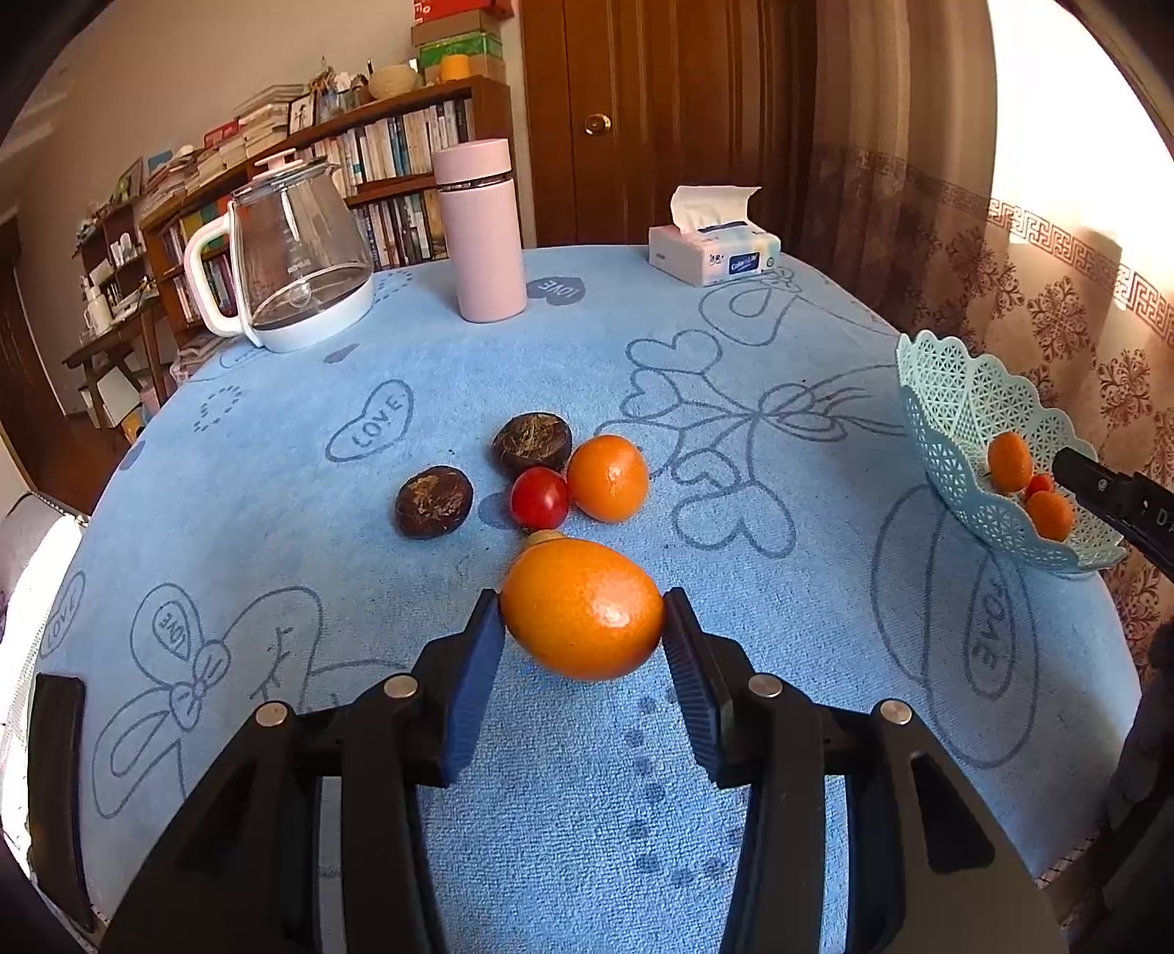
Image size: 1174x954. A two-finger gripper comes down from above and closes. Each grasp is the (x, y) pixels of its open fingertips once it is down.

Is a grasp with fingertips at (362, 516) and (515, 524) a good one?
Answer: No

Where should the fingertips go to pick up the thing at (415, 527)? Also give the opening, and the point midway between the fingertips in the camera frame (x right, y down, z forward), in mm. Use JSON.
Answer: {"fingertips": [[380, 533], [493, 487]], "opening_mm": 61, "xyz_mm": [-71, 12, 212]}

